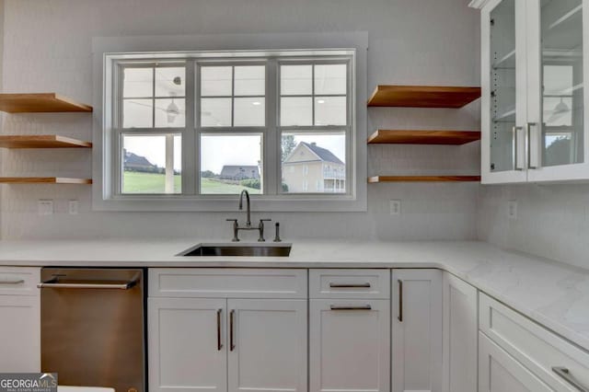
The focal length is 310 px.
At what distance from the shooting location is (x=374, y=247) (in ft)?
6.70

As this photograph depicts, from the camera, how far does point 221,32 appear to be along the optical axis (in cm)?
238

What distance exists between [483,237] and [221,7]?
8.53 feet

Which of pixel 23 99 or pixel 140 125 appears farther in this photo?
pixel 140 125

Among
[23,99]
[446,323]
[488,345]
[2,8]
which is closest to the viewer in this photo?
[488,345]

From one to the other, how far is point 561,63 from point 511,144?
42 centimetres

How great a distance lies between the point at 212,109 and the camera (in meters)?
2.48

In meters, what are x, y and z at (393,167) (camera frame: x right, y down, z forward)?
(0.74, -0.21, 2.33)

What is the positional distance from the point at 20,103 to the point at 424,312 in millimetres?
2923

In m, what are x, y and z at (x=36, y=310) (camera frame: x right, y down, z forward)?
(-1.42, 0.63, 1.72)

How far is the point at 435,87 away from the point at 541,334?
1.52 metres

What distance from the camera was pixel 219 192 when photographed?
2.48m

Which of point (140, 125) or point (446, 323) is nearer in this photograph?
point (446, 323)

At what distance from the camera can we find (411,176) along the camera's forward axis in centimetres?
214

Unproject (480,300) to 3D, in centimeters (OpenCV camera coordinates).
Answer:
(79, 44, 132)

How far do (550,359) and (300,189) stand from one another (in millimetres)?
1765

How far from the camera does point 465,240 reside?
2314 mm

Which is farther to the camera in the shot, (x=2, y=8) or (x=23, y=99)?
(x=2, y=8)

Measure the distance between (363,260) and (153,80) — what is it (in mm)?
2146

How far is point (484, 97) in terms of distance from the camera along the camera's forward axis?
72.6 inches

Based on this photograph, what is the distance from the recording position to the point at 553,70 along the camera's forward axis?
1349 mm

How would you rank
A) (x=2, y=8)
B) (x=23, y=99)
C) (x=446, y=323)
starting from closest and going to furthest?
(x=446, y=323)
(x=23, y=99)
(x=2, y=8)

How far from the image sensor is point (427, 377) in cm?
168
